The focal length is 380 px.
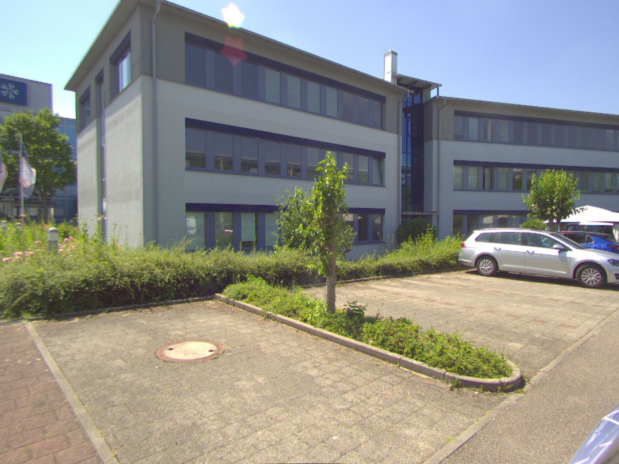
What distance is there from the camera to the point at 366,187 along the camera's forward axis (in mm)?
21604

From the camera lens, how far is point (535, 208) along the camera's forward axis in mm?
13510

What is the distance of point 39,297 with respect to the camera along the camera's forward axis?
5.44 metres

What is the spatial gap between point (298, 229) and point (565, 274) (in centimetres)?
885

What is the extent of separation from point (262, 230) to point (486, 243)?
9368mm

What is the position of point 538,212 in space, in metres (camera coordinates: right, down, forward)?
(7.96, -0.66, 13.39)

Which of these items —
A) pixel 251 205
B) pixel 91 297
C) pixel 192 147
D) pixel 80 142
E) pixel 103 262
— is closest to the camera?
pixel 91 297

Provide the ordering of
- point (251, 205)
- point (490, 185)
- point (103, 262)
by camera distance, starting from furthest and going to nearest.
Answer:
1. point (490, 185)
2. point (251, 205)
3. point (103, 262)

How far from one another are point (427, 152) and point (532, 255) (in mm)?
15772

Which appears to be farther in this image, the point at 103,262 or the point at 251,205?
the point at 251,205

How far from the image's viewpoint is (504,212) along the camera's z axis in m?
26.7

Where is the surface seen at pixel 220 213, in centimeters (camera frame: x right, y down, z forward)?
(-375, -75, 1615)

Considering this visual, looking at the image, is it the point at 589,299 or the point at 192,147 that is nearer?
the point at 589,299

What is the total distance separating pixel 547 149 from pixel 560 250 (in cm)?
2057

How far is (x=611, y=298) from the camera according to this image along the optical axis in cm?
823

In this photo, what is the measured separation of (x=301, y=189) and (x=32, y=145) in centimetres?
3855

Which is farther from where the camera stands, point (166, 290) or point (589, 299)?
point (589, 299)

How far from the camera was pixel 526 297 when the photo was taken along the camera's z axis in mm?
8278

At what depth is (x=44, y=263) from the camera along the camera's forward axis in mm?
6273

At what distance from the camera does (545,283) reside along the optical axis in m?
10.4

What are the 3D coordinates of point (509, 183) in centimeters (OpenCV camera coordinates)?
(1406, -326, 2701)

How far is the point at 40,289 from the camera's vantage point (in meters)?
5.40

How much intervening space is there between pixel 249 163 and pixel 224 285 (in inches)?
405
